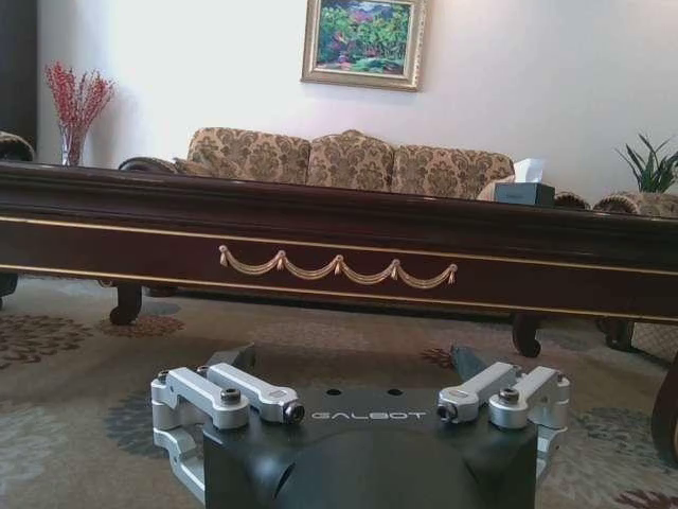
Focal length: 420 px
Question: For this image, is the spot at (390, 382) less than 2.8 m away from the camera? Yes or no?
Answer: yes

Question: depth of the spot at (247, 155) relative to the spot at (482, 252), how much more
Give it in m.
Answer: 1.76 m

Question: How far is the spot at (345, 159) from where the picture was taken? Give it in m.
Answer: 2.57 m

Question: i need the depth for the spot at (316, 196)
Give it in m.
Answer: 0.75 m

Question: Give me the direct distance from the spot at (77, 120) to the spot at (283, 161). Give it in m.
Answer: 1.40 m

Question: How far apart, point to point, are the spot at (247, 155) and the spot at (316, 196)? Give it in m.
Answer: 1.94 m

